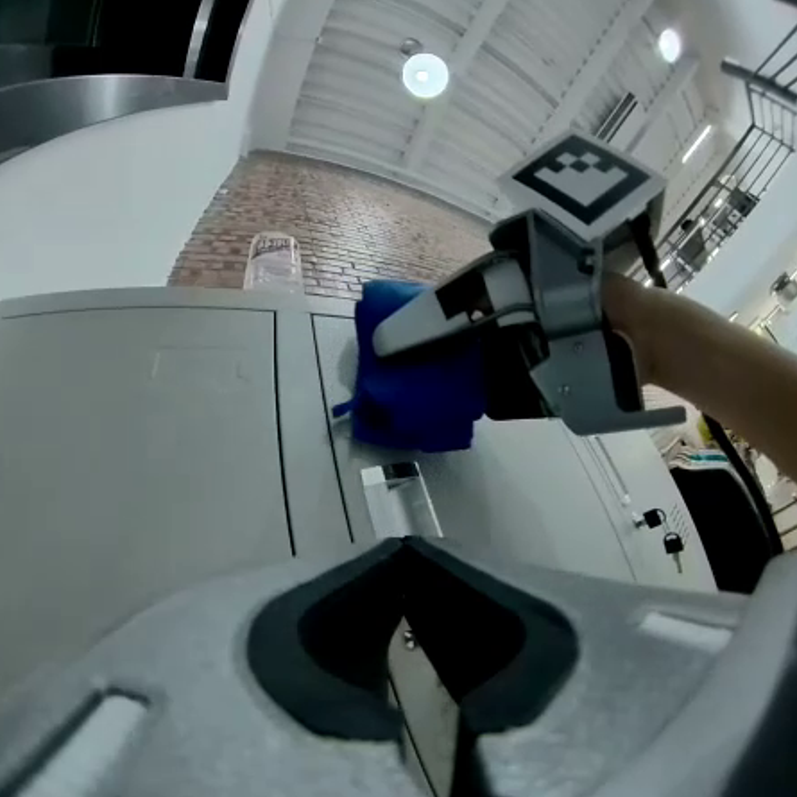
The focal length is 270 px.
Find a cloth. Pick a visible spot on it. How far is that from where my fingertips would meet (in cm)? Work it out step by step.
Where the fingertips would meet: pixel (423, 537), depth ≈ 11.0 cm
Cloth: pixel (414, 385), depth ≈ 16.7 cm
Ahead = object depth − fingertip depth = 16.7 − 11.0 = 5.7 cm
Right of the fingertips ≈ -0.2 cm
Down from the fingertips ≈ -7.0 cm
Total distance = √(ahead² + right² + down²) = √(5.7² + (-0.2)² + (-7.0)²) = 9.0 cm
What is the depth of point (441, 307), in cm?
14.4
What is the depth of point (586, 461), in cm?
27.9
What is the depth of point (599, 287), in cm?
9.8
